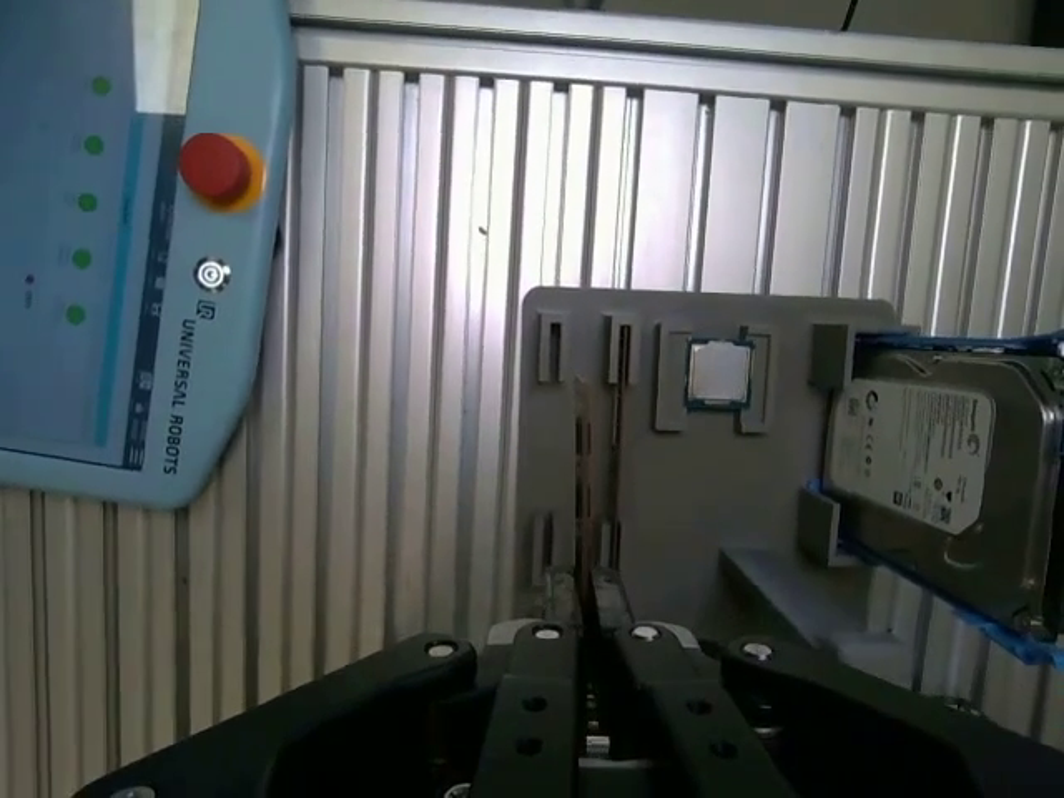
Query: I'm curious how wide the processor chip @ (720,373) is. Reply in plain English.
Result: The width across the processor chip @ (720,373) works out to 3.3cm.
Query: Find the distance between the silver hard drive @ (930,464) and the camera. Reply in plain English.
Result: In camera coordinates, the silver hard drive @ (930,464) has a depth of 27.7cm.
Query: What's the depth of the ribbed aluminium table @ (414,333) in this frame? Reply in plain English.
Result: The estimated depth of the ribbed aluminium table @ (414,333) from the camera is 36.1cm.
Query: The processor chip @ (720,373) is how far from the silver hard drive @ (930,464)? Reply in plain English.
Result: Taking depth into account, the silver hard drive @ (930,464) and the processor chip @ (720,373) are 10.8cm apart.
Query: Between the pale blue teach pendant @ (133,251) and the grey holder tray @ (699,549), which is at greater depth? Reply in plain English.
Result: Between the grey holder tray @ (699,549) and the pale blue teach pendant @ (133,251), the one that lies farther from the camera is the grey holder tray.
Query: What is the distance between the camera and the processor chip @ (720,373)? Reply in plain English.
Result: The depth of the processor chip @ (720,373) is 34.9cm.
